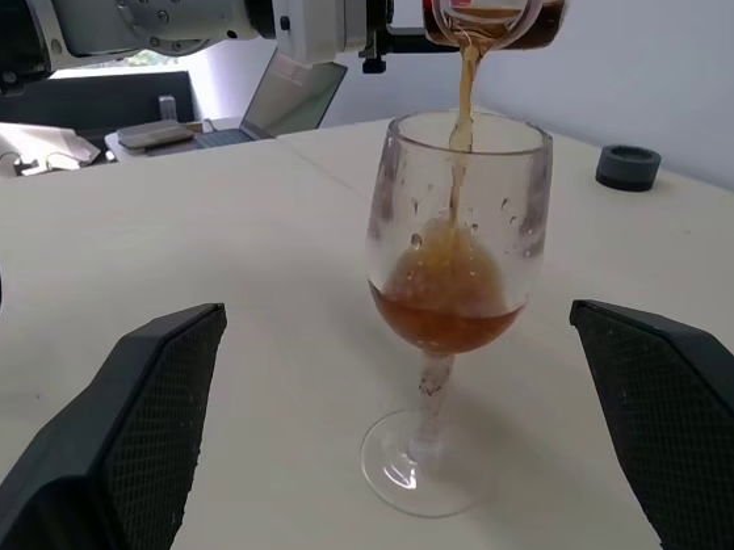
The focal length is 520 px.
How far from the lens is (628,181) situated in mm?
592

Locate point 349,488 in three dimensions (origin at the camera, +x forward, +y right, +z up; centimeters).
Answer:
(25.0, -0.9, -10.4)

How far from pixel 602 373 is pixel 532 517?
7.04 inches

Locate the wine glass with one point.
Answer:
[456,284]

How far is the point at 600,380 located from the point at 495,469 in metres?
0.19

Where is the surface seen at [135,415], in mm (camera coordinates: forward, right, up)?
(64, -29, -18)

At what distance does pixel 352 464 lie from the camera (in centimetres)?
26.3

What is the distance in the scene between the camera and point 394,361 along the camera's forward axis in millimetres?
331

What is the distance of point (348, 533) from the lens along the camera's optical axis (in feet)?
0.76

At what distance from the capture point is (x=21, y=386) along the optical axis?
30.1 centimetres

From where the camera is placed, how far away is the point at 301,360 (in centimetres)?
32.8

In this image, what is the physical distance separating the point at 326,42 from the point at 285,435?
7.72 inches

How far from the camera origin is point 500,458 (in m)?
0.27

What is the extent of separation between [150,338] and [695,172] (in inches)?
28.22

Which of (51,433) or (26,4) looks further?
(26,4)

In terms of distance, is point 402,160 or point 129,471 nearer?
point 129,471

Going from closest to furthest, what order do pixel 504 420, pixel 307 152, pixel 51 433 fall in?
pixel 51 433 < pixel 504 420 < pixel 307 152

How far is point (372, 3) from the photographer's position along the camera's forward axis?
0.22 meters
